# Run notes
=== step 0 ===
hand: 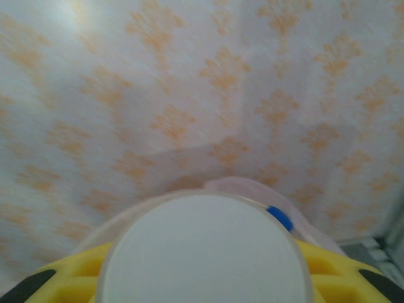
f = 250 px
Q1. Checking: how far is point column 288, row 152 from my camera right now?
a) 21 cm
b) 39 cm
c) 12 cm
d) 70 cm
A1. b

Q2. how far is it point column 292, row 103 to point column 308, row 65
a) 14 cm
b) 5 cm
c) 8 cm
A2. b

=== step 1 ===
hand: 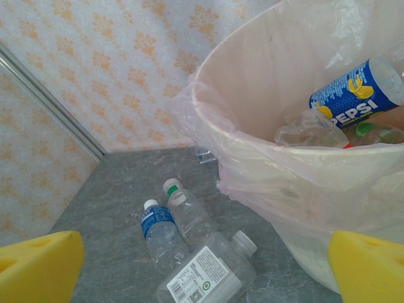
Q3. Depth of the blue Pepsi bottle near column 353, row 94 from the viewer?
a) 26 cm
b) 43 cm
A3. a

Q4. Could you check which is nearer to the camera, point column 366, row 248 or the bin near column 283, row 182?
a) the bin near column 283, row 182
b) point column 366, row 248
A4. b

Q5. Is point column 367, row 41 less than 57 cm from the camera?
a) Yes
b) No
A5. a

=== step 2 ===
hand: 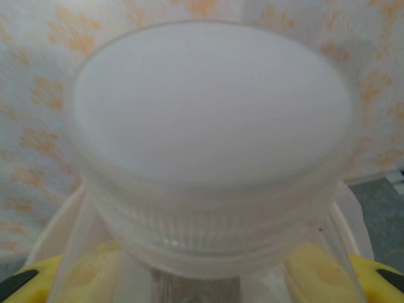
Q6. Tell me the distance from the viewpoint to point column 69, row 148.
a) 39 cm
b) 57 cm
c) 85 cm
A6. a

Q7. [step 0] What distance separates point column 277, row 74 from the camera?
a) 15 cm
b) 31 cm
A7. b

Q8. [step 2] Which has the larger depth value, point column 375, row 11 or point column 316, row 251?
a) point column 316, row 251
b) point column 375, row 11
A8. b

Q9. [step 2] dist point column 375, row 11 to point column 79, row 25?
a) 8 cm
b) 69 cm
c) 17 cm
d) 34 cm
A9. d

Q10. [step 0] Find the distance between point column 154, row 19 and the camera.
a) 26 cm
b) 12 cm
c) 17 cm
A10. a

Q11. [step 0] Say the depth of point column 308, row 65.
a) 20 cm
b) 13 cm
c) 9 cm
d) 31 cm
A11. d

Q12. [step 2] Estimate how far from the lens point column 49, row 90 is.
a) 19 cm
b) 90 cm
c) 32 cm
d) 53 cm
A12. c

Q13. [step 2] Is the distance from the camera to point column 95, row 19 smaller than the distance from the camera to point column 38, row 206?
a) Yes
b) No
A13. a

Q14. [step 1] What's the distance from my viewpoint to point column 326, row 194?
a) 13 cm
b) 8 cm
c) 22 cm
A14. a

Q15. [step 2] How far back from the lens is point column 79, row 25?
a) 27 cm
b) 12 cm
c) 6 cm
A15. a

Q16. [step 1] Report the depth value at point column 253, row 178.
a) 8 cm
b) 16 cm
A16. b

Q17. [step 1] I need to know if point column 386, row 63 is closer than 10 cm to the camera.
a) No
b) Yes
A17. a

